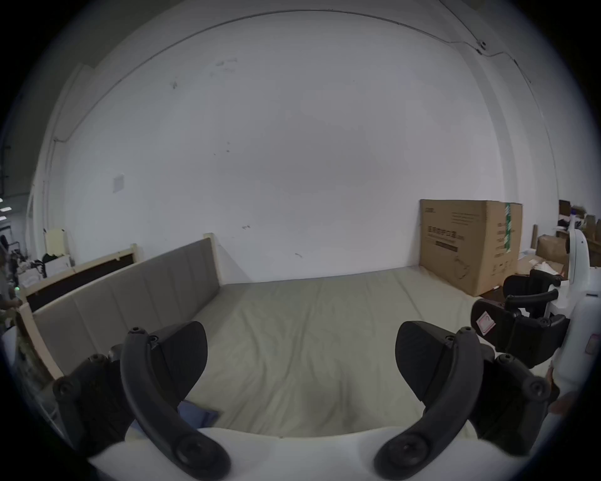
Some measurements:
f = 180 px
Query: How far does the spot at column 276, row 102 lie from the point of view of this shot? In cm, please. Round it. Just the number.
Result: 99
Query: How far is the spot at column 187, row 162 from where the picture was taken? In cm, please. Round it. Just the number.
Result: 108
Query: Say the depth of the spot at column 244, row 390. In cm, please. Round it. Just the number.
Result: 37
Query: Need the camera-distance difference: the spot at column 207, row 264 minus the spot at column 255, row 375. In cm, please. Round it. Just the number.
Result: 59
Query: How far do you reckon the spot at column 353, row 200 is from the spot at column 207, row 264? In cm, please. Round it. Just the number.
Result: 102
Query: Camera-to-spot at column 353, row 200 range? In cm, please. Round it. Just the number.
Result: 110
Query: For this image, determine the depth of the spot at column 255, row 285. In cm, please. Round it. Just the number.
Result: 115
